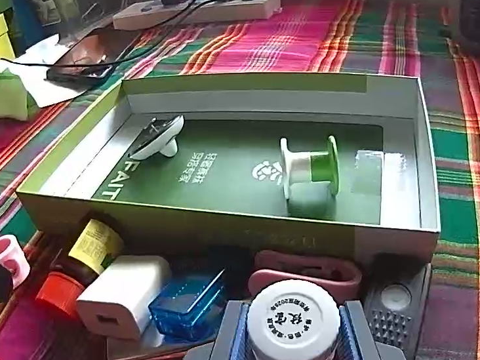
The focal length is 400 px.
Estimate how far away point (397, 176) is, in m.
0.24
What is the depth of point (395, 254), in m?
0.17
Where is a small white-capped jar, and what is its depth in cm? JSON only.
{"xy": [292, 326], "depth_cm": 10.9}
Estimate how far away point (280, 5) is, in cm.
52.7
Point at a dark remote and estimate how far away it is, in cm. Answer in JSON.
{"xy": [394, 305], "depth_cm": 15.5}
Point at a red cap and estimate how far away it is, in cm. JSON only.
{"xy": [59, 295], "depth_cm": 16.3}
